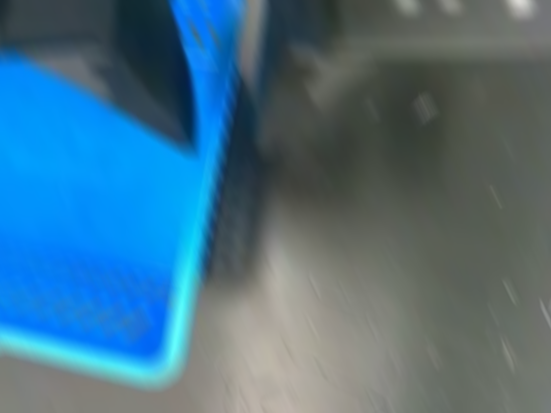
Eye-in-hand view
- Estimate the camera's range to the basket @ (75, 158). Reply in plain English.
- The depth of the basket @ (75, 158) is 15.4 cm.
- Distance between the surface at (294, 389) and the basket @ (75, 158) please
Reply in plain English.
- A string stretched from the surface at (294, 389) to the basket @ (75, 158) would measure 12.8 cm.
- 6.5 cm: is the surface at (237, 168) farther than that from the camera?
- yes
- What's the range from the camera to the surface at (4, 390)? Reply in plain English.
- The z-distance from the camera to the surface at (4, 390) is 15.6 cm.
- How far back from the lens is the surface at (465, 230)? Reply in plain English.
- As far as I can tell, the surface at (465, 230) is 13.9 cm from the camera.
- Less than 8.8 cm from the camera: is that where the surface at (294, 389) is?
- no
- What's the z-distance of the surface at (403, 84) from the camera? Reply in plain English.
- The depth of the surface at (403, 84) is 14.3 cm.
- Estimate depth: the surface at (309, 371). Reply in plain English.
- The camera is separated from the surface at (309, 371) by 14.3 cm.
